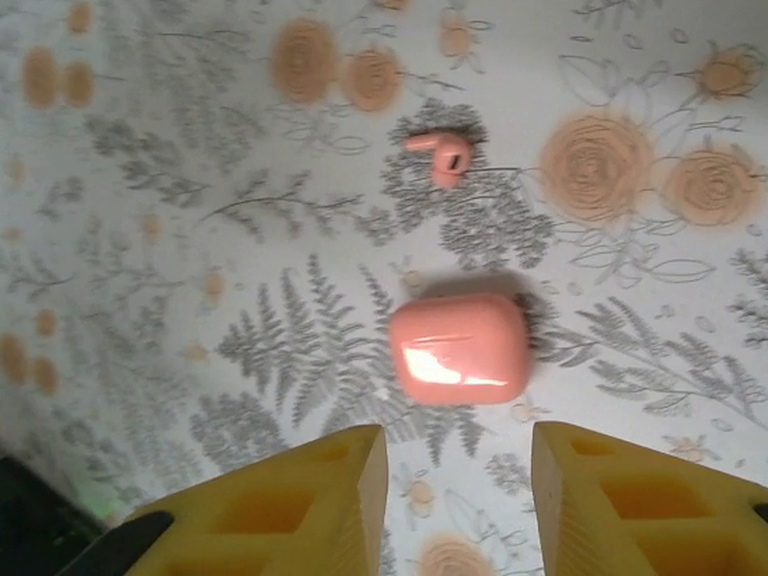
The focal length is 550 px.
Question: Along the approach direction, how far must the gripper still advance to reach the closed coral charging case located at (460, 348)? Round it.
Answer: 11 centimeters

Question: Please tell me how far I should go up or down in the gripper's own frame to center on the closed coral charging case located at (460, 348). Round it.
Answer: Down: 6 centimeters

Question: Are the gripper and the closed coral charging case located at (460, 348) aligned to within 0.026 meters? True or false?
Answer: False

